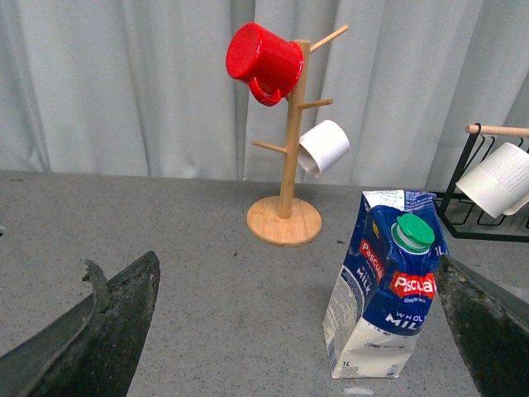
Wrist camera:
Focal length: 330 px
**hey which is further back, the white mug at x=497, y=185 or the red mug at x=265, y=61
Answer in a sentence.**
In this photo, of the white mug at x=497, y=185 and the red mug at x=265, y=61, the more distant one is the white mug.

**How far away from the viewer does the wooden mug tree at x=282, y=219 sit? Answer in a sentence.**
The z-distance from the camera to the wooden mug tree at x=282, y=219 is 56.9cm.

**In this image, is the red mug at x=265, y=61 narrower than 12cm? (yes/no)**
Yes.

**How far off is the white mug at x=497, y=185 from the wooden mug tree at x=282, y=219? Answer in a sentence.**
Measured point to point, the wooden mug tree at x=282, y=219 and the white mug at x=497, y=185 are 34.0cm apart.

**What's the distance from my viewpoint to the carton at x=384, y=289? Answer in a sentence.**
The estimated depth of the carton at x=384, y=289 from the camera is 26.5cm.

